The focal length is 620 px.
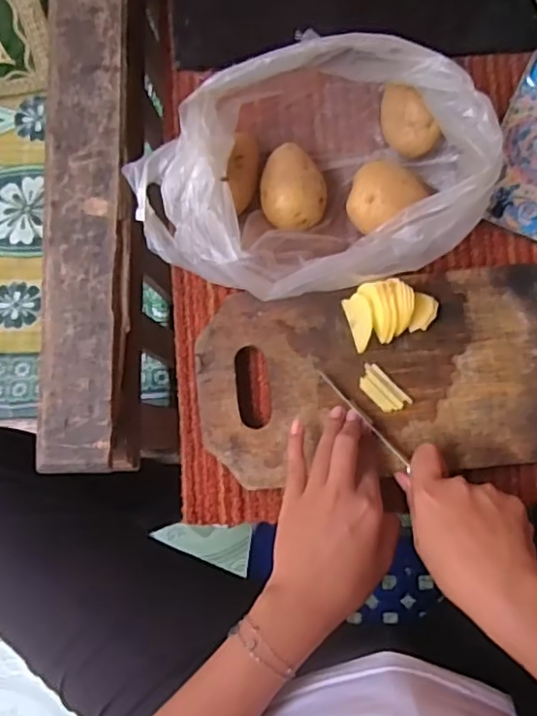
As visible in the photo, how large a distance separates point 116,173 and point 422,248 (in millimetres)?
237

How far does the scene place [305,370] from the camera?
1.541 ft

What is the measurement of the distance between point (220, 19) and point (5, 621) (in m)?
0.51

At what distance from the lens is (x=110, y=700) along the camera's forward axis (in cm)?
43.0

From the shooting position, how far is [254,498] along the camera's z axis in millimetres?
472

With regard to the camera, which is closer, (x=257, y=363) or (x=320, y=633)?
(x=320, y=633)

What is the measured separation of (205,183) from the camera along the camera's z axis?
0.43m

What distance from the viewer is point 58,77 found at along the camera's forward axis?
1.621ft

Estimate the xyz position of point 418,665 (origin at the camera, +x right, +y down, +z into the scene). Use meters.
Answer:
(0.094, 0.192, 0.369)

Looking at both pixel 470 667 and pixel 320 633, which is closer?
pixel 320 633

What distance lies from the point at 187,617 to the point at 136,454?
0.13 metres

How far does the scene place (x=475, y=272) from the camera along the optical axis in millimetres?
475

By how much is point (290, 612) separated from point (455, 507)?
4.86 inches

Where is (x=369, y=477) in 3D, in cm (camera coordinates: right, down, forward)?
(7.0, 8.3, 41.7)

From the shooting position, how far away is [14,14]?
69.2cm

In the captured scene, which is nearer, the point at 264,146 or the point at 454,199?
the point at 454,199

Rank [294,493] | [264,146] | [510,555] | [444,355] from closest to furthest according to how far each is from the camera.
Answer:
[510,555], [294,493], [444,355], [264,146]

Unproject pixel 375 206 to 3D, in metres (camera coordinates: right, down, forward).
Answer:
(0.081, -0.112, 0.460)

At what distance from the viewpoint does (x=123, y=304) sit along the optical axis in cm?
47.7

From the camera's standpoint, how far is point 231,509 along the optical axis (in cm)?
47.2

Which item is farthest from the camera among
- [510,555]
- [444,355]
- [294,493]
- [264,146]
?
[264,146]

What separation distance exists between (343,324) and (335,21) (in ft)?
0.86

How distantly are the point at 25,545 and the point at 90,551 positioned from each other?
0.05 m
